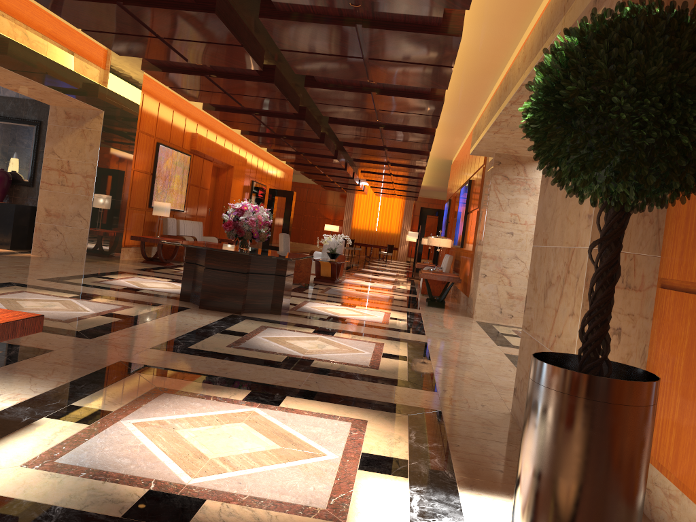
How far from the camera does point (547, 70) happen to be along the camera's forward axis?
1.85 m

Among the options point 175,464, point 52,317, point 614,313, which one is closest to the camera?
point 175,464

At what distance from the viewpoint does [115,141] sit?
11364 millimetres

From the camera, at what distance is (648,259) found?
2.94 m

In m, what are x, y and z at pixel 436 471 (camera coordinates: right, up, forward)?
(0.44, -1.16, 2.98)

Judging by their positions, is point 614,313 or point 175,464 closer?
point 175,464

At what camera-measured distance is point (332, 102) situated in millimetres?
10152

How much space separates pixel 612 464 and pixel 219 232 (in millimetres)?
17562

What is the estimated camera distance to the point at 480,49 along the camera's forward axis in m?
9.23

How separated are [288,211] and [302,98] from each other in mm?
9503

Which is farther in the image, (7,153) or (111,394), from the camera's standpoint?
(7,153)

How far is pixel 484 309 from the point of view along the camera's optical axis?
9.84m

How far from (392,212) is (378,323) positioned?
2674 cm

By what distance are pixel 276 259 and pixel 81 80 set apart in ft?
17.0

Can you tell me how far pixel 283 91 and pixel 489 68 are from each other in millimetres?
3488

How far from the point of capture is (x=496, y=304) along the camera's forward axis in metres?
9.83

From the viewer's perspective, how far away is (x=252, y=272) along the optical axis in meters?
7.31

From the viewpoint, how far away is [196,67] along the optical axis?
369 inches

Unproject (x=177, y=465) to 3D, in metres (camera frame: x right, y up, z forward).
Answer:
(-0.75, -1.01, 2.65)

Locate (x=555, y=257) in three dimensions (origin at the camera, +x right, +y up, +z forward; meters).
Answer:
(1.24, -0.12, 3.59)

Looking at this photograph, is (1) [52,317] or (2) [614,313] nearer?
(2) [614,313]

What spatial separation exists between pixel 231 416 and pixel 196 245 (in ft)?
13.5

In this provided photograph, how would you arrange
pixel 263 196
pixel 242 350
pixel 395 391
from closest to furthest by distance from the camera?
pixel 395 391, pixel 242 350, pixel 263 196
